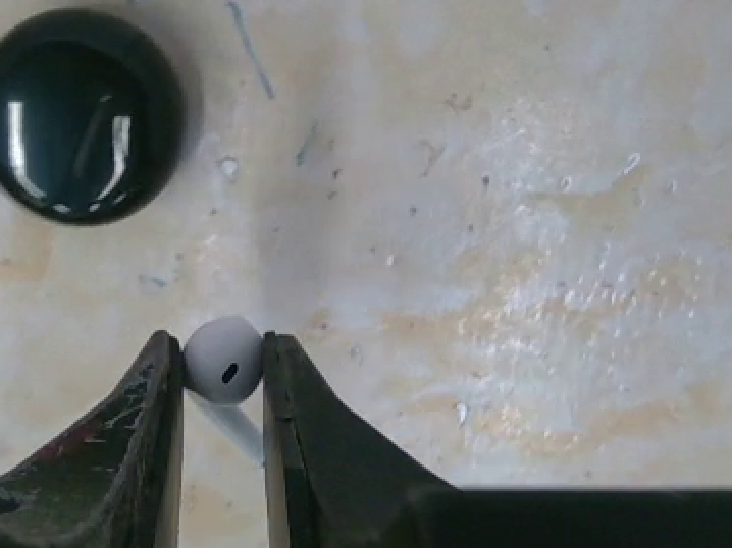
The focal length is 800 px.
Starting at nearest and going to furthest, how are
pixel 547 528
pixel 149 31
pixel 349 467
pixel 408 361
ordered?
1. pixel 547 528
2. pixel 349 467
3. pixel 149 31
4. pixel 408 361

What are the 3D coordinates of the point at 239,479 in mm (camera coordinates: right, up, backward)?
(-34, -55, -214)

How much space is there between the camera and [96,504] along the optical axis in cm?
7.1

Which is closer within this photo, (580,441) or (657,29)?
(657,29)

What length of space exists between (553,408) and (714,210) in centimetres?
6.0

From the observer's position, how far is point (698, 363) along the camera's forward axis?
0.673 ft

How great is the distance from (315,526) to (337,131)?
0.131m

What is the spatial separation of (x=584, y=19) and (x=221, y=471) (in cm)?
14.3

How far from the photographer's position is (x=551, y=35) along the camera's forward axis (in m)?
0.182

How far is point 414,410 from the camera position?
8.20 inches

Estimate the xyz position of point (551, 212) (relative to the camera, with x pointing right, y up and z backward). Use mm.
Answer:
(43, 14, -194)

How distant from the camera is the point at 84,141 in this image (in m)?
0.168

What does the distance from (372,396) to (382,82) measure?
0.257 feet

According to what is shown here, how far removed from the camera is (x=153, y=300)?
0.653ft

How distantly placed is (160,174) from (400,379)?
80 millimetres

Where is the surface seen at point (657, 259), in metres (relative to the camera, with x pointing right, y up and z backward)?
(0.067, 0.004, -0.197)

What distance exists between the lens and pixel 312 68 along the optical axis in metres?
0.183

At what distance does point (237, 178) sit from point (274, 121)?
0.016m

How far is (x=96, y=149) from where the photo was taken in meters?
0.169

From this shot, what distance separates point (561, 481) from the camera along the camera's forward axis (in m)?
0.214

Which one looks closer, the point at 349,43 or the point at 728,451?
the point at 349,43

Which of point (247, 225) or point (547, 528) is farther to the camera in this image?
point (247, 225)

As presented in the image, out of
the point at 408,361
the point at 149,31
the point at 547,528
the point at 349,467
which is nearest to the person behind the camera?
the point at 547,528
